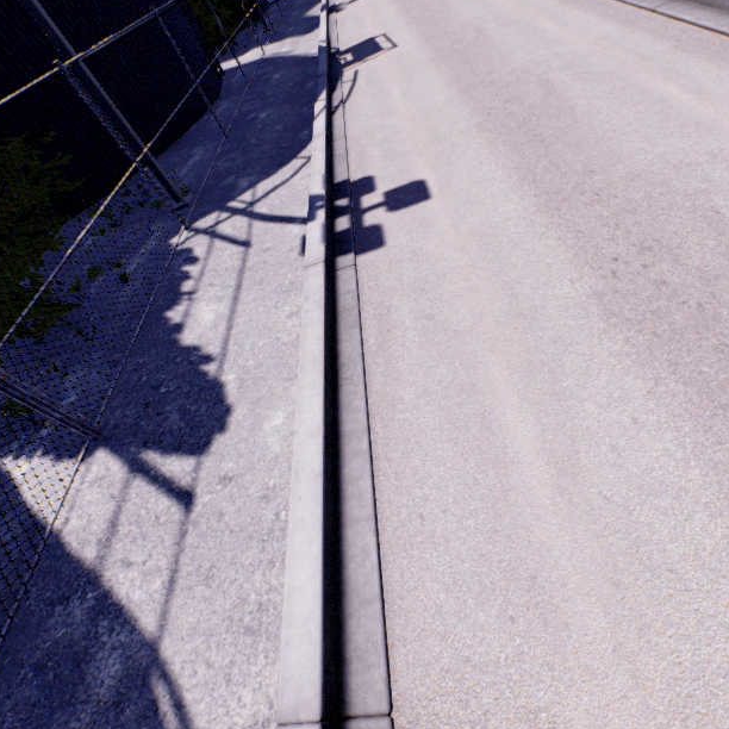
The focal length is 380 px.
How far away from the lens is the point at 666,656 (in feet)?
7.42

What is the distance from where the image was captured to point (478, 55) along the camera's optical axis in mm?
9418

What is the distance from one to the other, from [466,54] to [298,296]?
848 centimetres

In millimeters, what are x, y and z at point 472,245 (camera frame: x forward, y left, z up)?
(5164, -1460, 1600)

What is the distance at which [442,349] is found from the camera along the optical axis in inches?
168

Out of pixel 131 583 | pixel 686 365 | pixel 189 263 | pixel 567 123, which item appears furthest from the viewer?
pixel 189 263

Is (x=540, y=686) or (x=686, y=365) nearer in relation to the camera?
(x=540, y=686)

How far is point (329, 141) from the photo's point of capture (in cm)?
907

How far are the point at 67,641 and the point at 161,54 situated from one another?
677 inches

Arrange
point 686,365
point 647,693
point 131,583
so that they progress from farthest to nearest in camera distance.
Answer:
point 131,583 > point 686,365 > point 647,693

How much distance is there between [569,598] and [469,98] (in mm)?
9090

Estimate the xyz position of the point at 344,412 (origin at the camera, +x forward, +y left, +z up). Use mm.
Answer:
(4097, 210, -522)

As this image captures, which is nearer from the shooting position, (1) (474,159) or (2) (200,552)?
(2) (200,552)

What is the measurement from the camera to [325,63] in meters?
12.9

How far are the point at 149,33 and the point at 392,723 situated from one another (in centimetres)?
1872

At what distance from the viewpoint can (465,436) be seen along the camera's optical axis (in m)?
3.55

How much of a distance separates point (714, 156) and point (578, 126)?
2052 millimetres

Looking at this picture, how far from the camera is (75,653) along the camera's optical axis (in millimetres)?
3546

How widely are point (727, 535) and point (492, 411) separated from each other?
177 centimetres

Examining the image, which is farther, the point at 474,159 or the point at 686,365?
the point at 474,159

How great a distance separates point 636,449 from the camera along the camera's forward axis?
9.83 ft

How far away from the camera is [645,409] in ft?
10.4

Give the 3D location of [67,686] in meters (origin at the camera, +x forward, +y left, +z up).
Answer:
(3.39, 2.65, -2.88)
